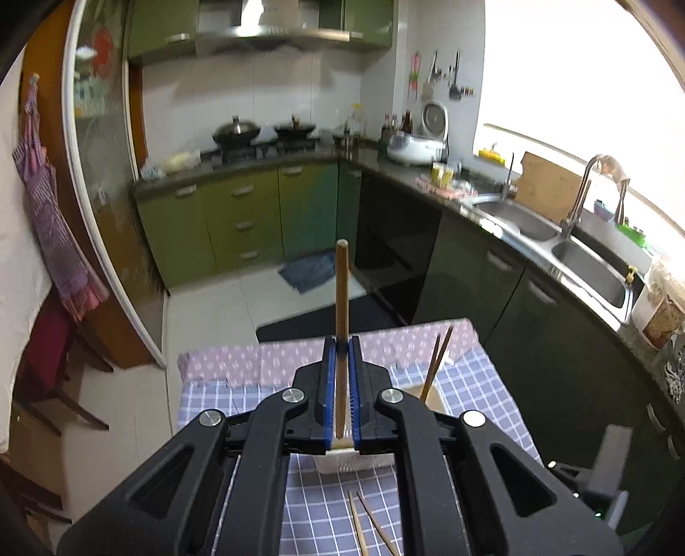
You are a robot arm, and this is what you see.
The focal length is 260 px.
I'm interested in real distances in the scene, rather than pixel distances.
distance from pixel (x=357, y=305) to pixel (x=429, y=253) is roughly 0.7 metres
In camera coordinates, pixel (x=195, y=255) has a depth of 1.5 metres.
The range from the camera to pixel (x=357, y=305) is 1.6 metres.
